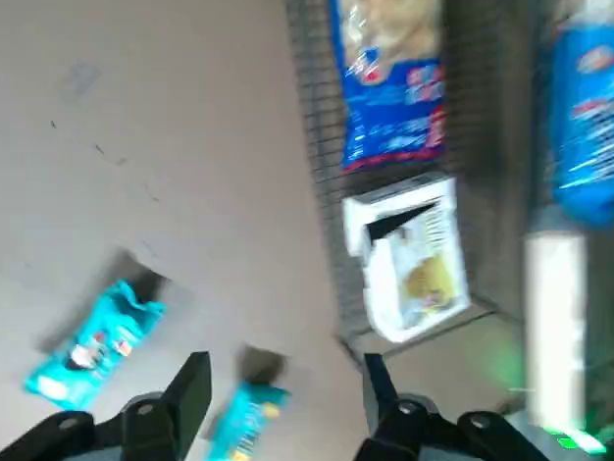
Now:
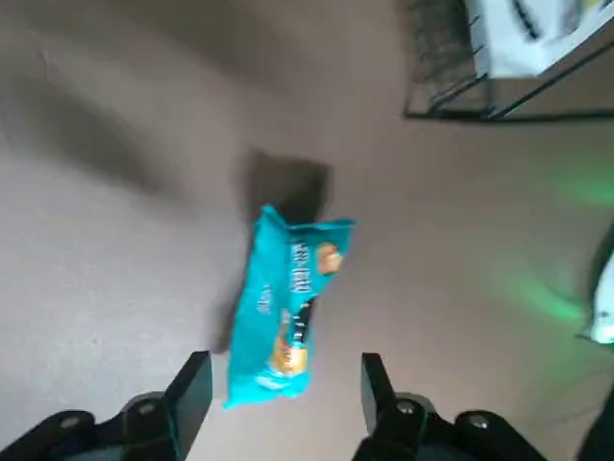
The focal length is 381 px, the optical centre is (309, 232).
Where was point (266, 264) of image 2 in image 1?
[239, 405]
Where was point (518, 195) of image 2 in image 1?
[412, 382]
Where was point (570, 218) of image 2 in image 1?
[457, 399]
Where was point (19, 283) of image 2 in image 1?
[129, 391]
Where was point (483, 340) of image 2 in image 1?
out of view
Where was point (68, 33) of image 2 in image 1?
[180, 301]
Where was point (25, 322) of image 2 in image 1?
hidden
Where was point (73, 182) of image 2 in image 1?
[164, 354]
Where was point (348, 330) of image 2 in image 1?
[283, 442]
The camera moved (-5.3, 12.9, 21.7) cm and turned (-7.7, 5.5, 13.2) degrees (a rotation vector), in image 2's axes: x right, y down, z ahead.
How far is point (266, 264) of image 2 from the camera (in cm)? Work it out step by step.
Match in image 1: (239, 405)
Lens distortion: small
With the camera's turn undone = (239, 405) rotated by (7.7, -5.5, -13.2) degrees = (240, 364)
Shift in y = 364 - 264 = 100 px
Pixels from centre = 364 - 232 = 132 px
Depth = (focal length * move down - pixels from centre * move ahead) / shift = (381 * 12.9 - 132 * 21.7) / 100 = (4914.9 - 2864.4) / 100 = 2050.5 / 100 = 20.5 cm
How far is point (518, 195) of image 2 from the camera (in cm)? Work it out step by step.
Match in image 1: (412, 382)
Lens distortion: small
With the camera's turn undone = (412, 382) rotated by (7.7, -5.5, -13.2) degrees = (394, 302)
Shift in x = 394 - 518 = -124 px
Pixels from centre = 394 - 309 = 85 px
Depth = (focal length * move right - pixels from centre * move ahead) / shift = (381 * (-5.3) - 85 * 21.7) / (-124) = (-2019.3 - 1844.5) / (-124) = -3863.8 / (-124) = 31.2 cm
